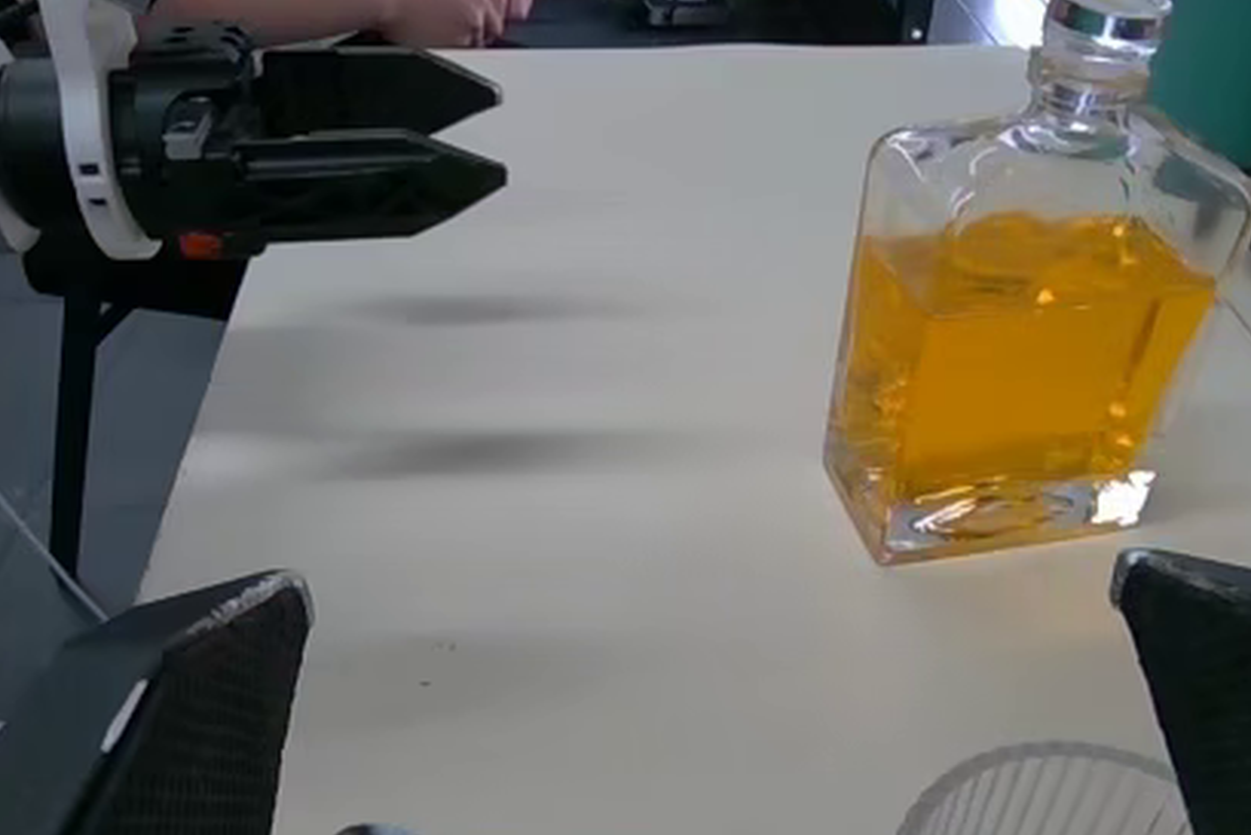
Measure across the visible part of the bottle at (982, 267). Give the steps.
True span ≈ 9.8 cm
Opposite edges: (858, 248), (1208, 303)
Apparent span = √((1208 − 858)² + (303 − 248)²) = 354 px
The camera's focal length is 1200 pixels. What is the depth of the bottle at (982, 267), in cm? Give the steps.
Depth = focal length × true span / apparent span = 1200 × 9.8 / 354 = 33.2 cm
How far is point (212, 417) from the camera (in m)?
0.406
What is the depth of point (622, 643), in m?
0.338
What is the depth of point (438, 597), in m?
0.349
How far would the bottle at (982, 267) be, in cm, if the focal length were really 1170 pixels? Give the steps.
Depth = focal length × true span / apparent span = 1170 × 9.8 / 354 = 32.4 cm
